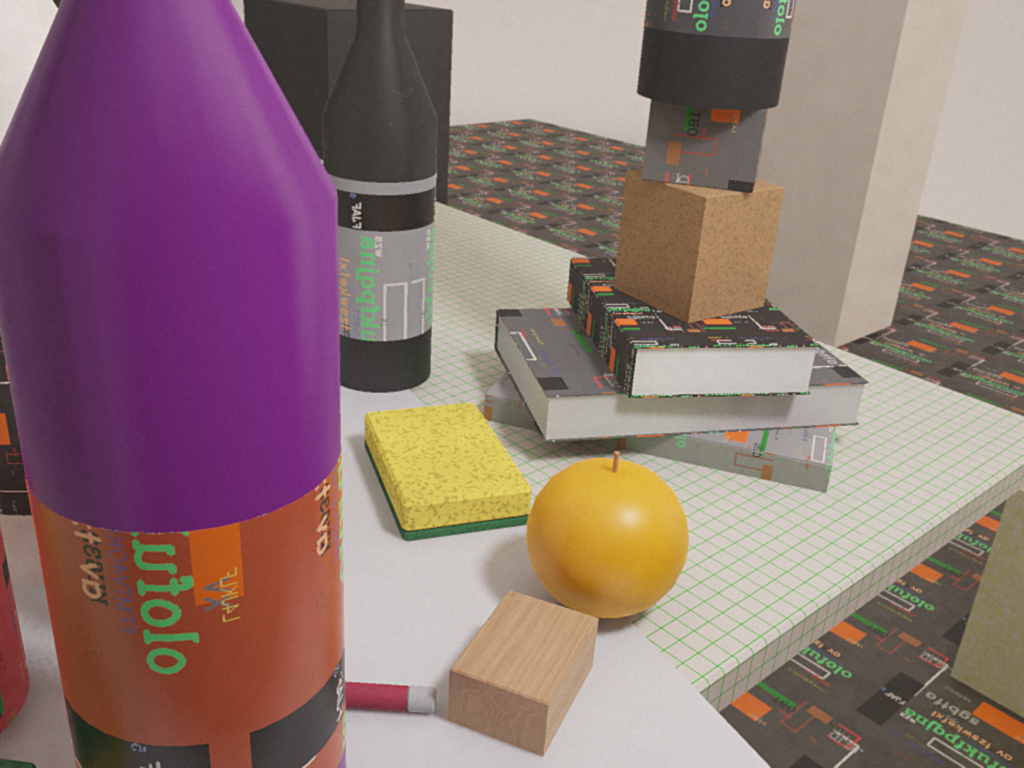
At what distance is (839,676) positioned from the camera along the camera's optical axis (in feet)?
5.440

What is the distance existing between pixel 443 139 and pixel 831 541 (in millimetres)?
2186

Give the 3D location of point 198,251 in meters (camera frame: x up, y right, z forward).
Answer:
(0.030, -0.071, 0.219)

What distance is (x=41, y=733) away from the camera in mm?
384

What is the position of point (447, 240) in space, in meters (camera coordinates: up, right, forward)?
(0.155, -0.070, 1.043)

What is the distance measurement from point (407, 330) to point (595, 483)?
264 millimetres

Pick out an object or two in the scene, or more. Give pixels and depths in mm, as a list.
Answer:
- book (685, 349): 582 mm

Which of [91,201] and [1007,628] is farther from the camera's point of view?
[1007,628]

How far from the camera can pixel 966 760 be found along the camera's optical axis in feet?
4.921

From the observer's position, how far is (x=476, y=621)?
18.21 inches

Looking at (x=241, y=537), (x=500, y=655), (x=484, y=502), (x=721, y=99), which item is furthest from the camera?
(x=721, y=99)

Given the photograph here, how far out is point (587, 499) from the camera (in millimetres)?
441

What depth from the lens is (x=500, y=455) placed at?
1.844 feet

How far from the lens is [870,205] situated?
9.442ft

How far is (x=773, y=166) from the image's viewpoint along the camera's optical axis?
3.048 metres

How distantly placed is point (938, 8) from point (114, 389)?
302.3 cm

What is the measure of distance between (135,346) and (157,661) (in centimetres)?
9.3

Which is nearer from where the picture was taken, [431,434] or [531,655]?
[531,655]
